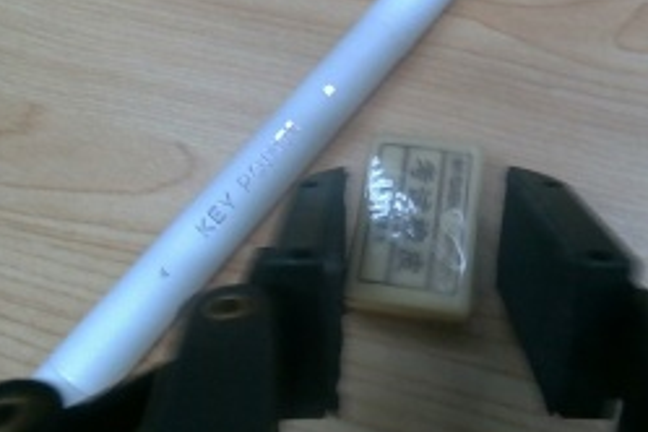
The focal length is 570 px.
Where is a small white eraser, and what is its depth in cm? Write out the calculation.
Position in the image: (409, 274)
Opposite edges: (408, 313), (425, 142)
Size in pixels = √((425 - 408)² + (313 - 142)²) = 172 px
True size ≈ 3.2 cm
Depth = focal length × true size / size in pixels = 570 × 3.2 / 172 = 10.6 cm
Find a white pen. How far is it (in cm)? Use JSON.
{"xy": [94, 355], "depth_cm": 10.1}
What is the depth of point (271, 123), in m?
0.12
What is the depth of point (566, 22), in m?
0.13
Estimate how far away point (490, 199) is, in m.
0.12
